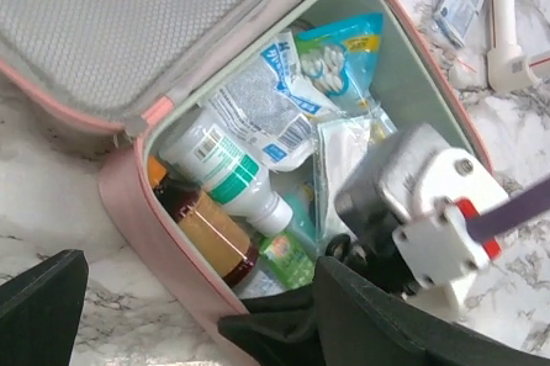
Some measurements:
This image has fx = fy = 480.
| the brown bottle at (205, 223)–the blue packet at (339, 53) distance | 0.180 meters |
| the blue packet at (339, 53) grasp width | 0.061 meters |
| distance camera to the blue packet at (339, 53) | 0.374 meters |
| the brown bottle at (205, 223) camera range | 0.305 meters |
